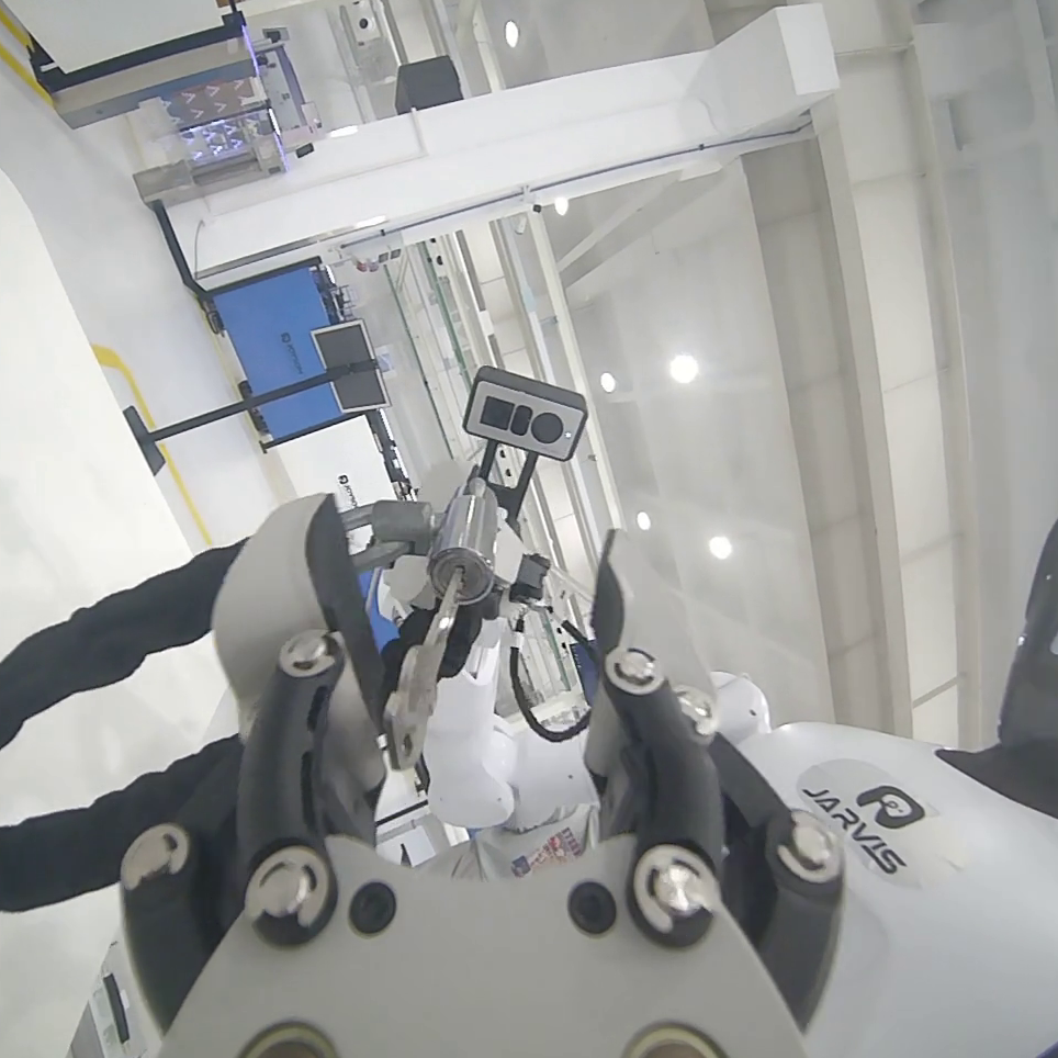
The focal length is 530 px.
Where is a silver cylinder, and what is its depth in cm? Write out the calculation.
Pixel: (465, 539)
Opposite edges: (436, 538), (495, 543)
Span in pixels = sqrt((495 - 436)**2 + (543 - 538)**2) = 59 px
Physical span ~ 1.7 cm
Distance = focal length * physical span / span in pixels = 530 * 1.7 / 59 = 15.3 cm
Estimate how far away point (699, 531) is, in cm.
543.5
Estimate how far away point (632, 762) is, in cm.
7.7
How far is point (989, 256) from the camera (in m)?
3.23
